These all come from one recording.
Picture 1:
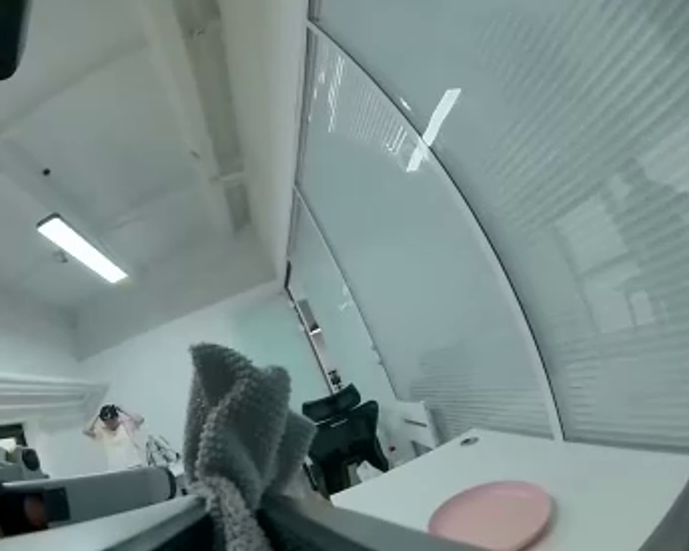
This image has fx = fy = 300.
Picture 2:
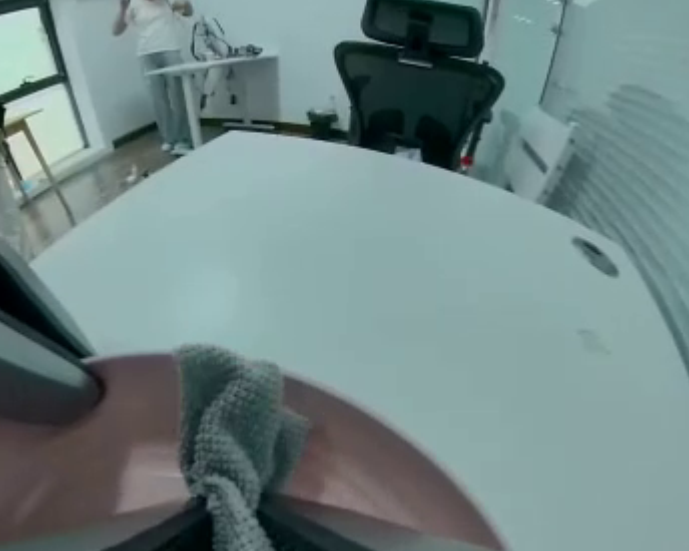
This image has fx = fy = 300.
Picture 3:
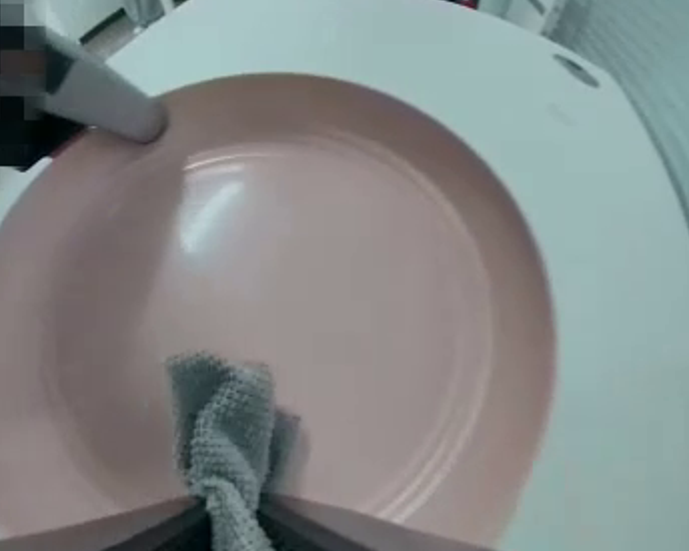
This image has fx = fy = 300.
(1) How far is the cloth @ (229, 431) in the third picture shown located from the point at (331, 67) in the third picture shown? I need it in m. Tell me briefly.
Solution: About 0.28m, straight-line.
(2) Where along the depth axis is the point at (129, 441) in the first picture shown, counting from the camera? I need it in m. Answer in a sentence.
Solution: It's about 2.06m away.
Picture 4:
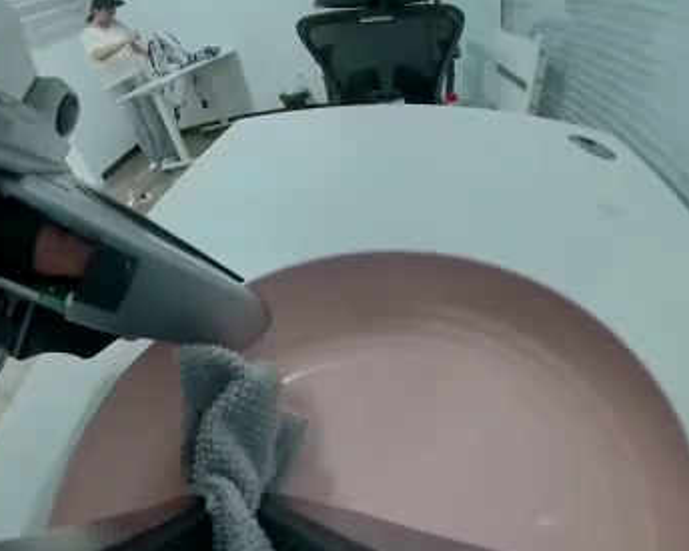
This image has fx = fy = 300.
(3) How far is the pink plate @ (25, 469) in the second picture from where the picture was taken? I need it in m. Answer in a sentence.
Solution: It's 0.06m away.
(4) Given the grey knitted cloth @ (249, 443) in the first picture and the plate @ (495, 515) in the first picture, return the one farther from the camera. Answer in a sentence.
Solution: The plate, it's more distant.
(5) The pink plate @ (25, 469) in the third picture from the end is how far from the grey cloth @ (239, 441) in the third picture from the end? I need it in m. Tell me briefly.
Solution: Best guess: 0.10m.
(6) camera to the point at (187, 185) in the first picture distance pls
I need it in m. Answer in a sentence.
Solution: It's 2.81m away.
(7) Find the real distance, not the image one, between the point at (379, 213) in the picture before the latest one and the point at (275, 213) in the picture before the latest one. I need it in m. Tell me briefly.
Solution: Estimated: 0.05m.
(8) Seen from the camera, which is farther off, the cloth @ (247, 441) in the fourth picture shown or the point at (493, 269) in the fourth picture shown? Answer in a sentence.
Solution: The point at (493, 269) in the fourth picture shown is further.
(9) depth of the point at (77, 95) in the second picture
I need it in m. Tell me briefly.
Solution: Around 1.93m.
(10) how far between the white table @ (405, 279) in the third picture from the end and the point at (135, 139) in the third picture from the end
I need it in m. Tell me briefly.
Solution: Close to 3.47m.
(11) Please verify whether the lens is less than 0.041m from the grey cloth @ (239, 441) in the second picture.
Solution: No
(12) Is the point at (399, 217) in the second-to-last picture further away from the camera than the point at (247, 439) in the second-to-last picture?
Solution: Yes
